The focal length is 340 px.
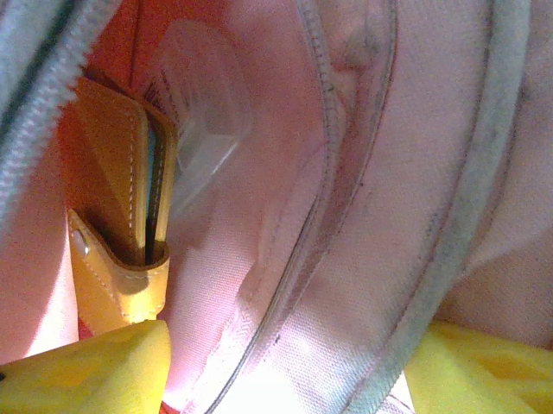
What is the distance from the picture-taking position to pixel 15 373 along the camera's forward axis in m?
0.064

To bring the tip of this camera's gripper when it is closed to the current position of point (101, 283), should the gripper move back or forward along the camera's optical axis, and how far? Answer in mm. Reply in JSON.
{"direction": "forward", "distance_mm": 22}

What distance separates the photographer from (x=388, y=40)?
2.84 inches

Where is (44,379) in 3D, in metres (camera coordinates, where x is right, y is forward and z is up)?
(-0.043, 0.063, -0.032)

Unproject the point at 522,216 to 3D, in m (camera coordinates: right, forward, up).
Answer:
(0.052, 0.071, -0.001)

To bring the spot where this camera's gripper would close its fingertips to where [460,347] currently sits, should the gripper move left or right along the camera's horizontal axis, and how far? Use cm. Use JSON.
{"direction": "right", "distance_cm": 3.6}

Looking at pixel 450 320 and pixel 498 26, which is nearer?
pixel 498 26

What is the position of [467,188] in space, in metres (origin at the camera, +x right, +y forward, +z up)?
(0.037, 0.066, 0.004)

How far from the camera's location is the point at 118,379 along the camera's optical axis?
0.066 metres

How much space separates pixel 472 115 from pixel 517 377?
0.050 metres

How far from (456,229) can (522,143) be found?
0.076 feet

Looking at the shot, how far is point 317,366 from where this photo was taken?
8.9 cm

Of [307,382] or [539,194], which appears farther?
[307,382]

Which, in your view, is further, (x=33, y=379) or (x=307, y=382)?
(x=307, y=382)

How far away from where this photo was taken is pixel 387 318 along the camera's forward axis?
0.076 meters

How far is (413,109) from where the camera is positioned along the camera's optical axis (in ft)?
0.233

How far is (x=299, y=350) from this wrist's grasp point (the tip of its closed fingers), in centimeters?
0.6

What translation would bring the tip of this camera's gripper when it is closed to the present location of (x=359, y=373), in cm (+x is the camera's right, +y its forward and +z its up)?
(1.8, -1.3, -0.4)

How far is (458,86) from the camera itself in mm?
66

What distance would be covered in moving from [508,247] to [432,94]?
1.46 inches

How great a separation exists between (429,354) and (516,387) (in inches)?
0.79

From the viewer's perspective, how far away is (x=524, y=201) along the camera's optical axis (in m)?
0.071

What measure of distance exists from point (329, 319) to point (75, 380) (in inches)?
2.20

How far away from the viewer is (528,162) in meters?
0.070
